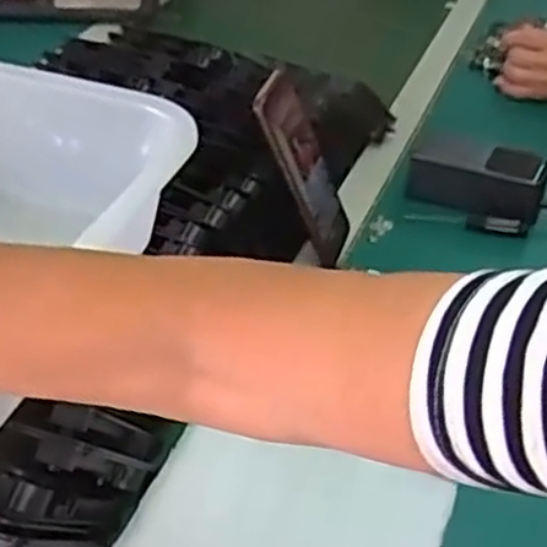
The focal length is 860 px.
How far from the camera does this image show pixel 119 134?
637 millimetres

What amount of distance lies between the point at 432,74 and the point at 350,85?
50.8cm

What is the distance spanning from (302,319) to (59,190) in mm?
394

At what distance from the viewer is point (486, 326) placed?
10.44 inches

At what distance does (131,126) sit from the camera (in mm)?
633

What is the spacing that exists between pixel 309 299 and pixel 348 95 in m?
0.624

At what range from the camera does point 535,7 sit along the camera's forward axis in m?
1.411

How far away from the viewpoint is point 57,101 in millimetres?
639

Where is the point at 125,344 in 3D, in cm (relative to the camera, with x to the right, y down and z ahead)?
(-5.5, 2.7, 32.4)

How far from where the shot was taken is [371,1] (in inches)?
59.71

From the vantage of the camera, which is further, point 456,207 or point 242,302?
point 456,207

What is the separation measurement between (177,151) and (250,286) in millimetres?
285

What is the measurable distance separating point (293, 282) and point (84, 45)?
675 mm

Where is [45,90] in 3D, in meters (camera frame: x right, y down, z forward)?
(-0.160, -0.128, 0.638)

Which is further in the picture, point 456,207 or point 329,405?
point 456,207

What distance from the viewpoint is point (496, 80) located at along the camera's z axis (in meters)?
1.111

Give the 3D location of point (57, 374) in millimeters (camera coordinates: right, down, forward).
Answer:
(-83, 40, 336)

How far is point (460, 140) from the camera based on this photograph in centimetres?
86.2

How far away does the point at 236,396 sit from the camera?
0.329m

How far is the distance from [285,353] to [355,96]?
2.115ft
